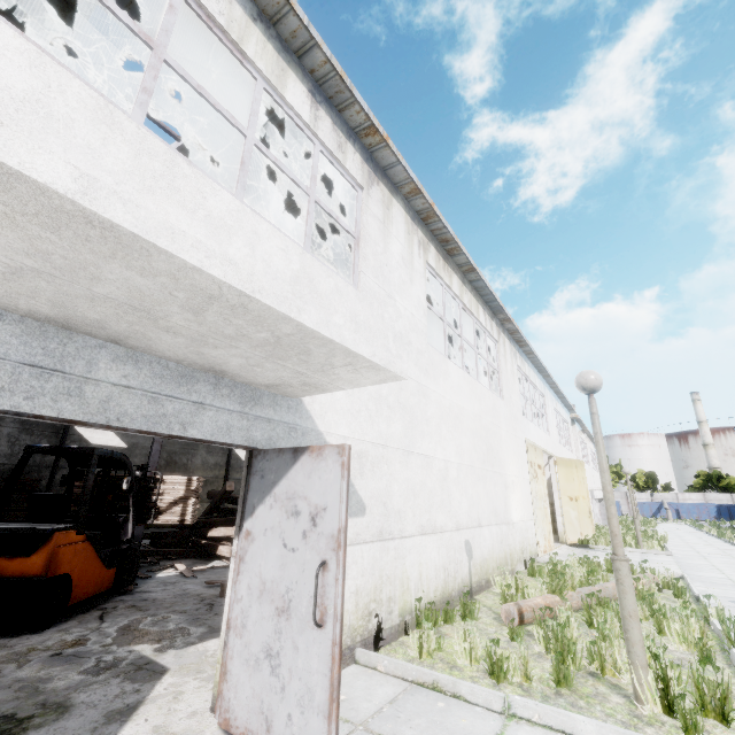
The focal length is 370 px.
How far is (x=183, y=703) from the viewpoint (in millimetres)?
3234

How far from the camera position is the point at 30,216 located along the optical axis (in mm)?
1498

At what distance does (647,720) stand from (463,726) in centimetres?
175

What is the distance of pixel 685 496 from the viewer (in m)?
53.7

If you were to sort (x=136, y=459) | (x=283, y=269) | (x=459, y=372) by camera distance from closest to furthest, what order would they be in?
(x=283, y=269) → (x=459, y=372) → (x=136, y=459)

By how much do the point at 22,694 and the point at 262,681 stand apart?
239cm

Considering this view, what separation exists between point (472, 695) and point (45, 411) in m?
4.42

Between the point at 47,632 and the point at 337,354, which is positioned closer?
the point at 337,354

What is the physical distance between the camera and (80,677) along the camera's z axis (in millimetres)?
3629

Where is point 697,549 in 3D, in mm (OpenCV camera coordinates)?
(15287, 8428, 17016)

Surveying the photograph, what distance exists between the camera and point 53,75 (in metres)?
2.76

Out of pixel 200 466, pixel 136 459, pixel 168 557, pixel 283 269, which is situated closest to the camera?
pixel 283 269

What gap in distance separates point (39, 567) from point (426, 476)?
5.67 m

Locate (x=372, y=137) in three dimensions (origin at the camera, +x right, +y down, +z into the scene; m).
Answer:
(0.09, -4.14, 6.61)

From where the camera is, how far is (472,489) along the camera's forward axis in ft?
27.5

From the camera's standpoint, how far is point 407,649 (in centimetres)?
479

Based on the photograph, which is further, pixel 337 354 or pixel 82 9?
pixel 82 9

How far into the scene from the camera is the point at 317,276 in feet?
16.4

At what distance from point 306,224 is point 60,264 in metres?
3.67

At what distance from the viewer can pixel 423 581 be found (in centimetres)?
594

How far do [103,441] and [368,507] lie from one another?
16.5m

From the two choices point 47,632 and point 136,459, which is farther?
point 136,459

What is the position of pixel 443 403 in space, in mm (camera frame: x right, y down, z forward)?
(1632, 773, 7852)
